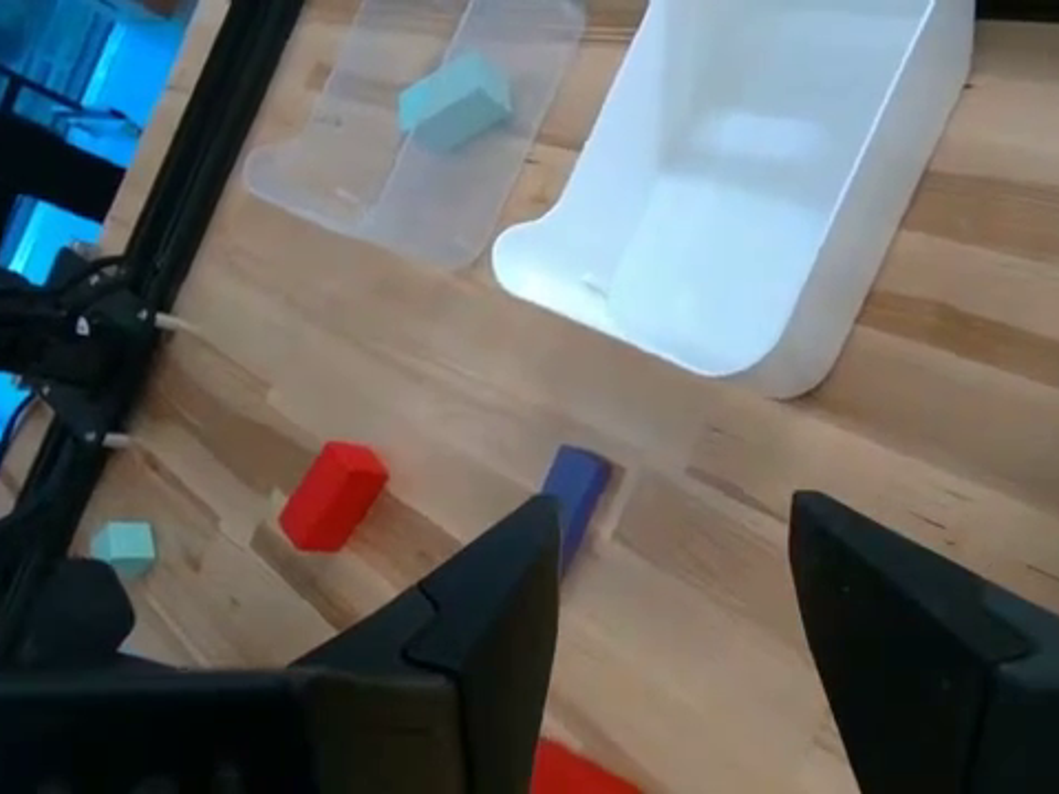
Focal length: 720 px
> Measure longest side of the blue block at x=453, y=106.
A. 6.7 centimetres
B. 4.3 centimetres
A
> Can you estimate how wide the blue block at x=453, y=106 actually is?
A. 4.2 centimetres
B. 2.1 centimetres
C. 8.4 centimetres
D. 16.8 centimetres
A
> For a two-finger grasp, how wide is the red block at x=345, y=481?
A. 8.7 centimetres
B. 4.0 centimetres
B
